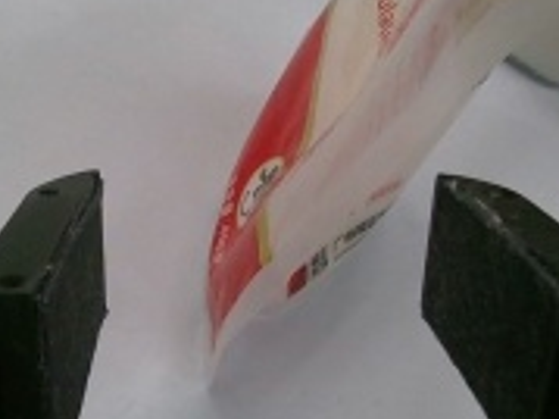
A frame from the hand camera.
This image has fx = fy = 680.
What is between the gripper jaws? A red and whitish plastic packet.
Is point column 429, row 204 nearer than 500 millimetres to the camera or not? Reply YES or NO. YES.
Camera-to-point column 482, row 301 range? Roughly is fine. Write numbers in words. Ninety-five millimetres.
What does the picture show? A red and whitish translucent plastic packet stands tilted over a pale surface, between two dark gripper jaws.
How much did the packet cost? Can't tell from the photo.
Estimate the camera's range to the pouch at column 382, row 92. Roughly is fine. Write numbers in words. One hundred twenty-four millimetres.
